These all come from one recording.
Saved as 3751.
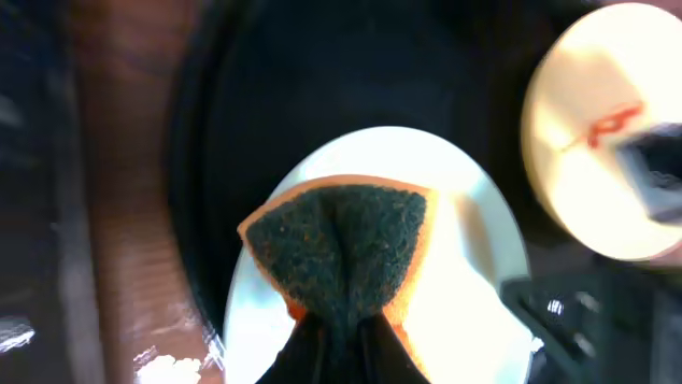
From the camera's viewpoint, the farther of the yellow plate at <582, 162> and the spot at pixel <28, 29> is the yellow plate at <582, 162>.
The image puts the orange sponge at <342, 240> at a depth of 9.3 centimeters.
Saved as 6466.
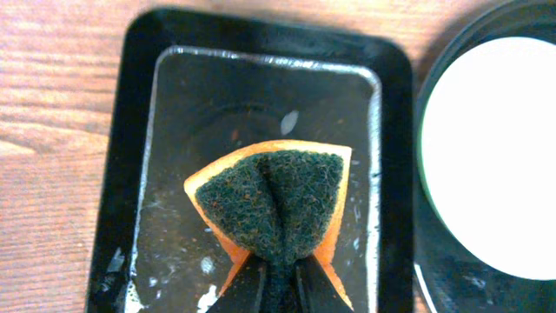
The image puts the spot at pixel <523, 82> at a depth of 24.3 centimeters.
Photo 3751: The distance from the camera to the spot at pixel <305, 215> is 9.8 centimeters.
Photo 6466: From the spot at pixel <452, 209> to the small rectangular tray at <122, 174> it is 23.5 centimeters.
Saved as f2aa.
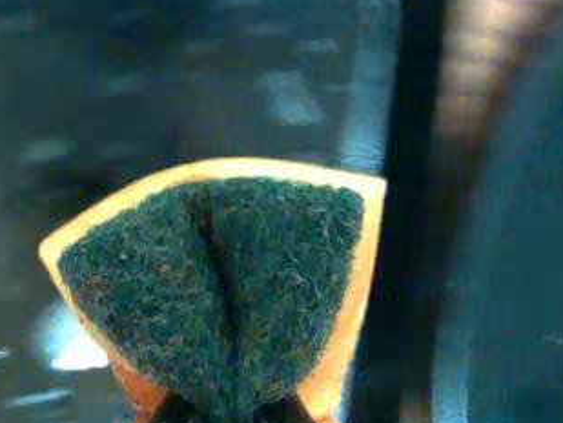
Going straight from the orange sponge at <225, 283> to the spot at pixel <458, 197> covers 14.8 centimeters.
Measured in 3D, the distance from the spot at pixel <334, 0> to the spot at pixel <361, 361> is 12.3 centimeters.
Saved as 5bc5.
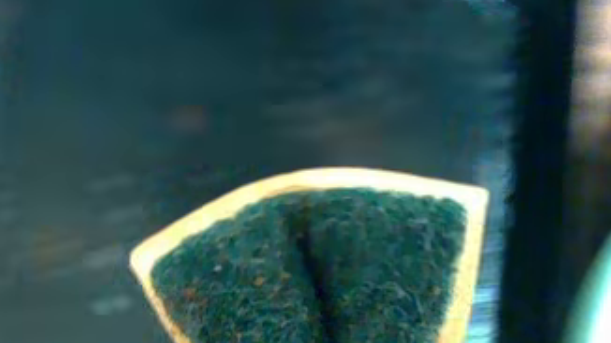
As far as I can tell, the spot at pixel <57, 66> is 18.5 centimeters from the camera.
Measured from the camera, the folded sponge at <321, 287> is 9.0 centimeters away.
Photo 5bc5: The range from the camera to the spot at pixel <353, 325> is 8.7 centimeters.
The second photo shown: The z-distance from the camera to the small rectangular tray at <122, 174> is 17.1 centimeters.
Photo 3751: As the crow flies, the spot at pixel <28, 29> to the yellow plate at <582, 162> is 35.0 centimeters.
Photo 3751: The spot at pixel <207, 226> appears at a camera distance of 16.9 centimeters.
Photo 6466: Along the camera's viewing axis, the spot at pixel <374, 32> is 23.8 centimeters out.
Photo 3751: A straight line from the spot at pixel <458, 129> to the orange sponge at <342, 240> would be 17.5 centimeters long.
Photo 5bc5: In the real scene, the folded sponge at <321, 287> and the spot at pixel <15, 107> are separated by 13.1 centimeters, point to point.
